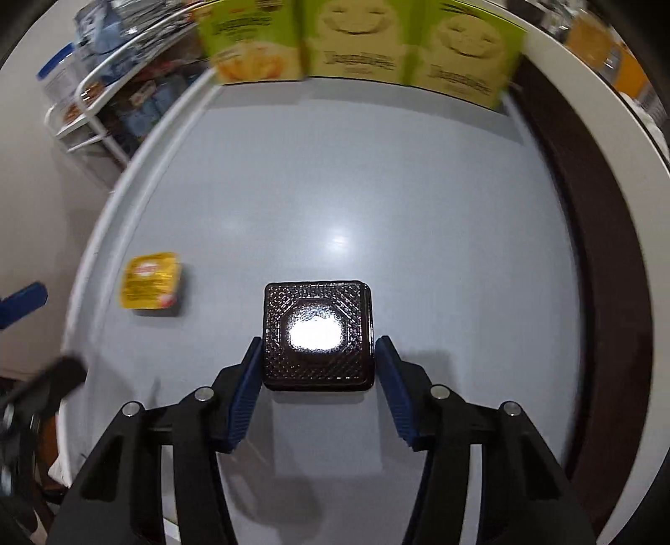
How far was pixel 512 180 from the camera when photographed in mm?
151

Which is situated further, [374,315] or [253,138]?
[253,138]

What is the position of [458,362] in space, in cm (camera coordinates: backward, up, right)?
(-11.6, -4.1, 7.0)

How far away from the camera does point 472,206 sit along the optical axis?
14.5 cm

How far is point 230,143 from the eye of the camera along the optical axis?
17.9 cm

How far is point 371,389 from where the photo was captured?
116 mm

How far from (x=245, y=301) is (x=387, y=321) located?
75 millimetres

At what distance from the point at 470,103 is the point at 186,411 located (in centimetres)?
31.8

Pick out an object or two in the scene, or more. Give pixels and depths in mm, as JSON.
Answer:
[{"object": "dark square tray", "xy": [318, 333], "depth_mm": 107}]

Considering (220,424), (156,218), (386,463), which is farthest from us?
(156,218)

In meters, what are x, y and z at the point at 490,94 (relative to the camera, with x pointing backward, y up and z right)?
(-0.164, 0.188, 0.169)

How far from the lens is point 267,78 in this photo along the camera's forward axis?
205mm

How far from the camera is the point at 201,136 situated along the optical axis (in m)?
0.188

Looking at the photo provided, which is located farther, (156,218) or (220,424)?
(156,218)

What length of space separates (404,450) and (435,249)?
11.0 centimetres

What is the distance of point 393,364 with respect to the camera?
0.092 meters

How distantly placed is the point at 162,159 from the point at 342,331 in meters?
0.218

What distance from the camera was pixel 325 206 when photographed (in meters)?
0.151
